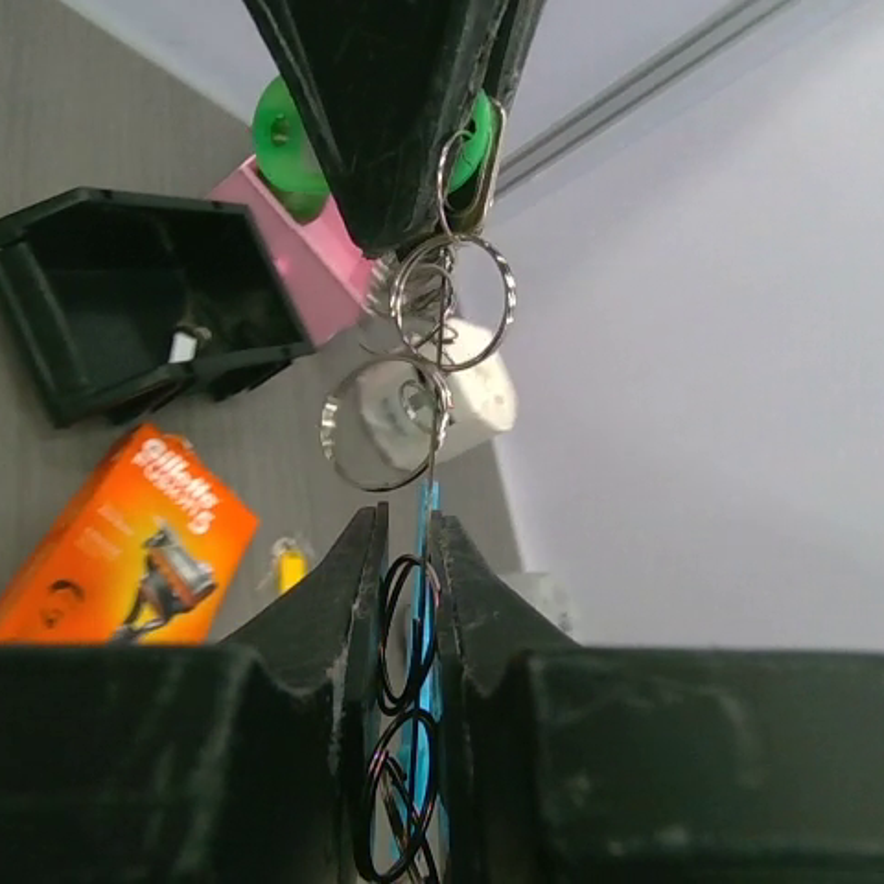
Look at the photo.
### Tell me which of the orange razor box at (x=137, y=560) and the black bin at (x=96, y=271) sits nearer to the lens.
The orange razor box, by the look of it.

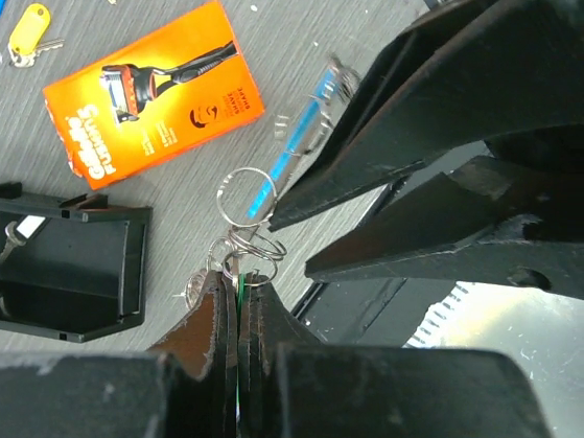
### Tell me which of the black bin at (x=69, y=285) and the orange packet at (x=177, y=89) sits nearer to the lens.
The orange packet, by the look of it.

